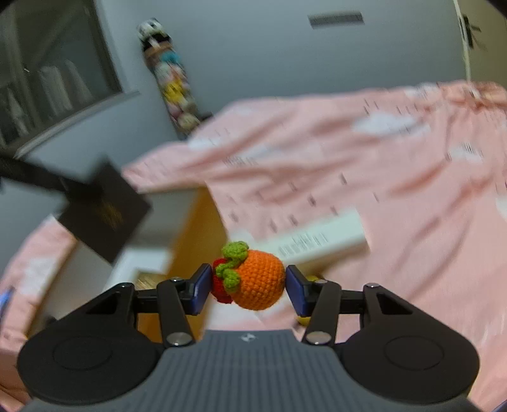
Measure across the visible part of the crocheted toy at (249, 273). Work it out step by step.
Actual span ≈ 3.4 cm
Edges: (241, 306), (255, 250)
Apparent span = √((255 - 241)² + (306 - 250)²) = 58 px
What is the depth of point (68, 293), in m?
0.286
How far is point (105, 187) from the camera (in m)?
0.170
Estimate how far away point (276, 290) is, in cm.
12.7
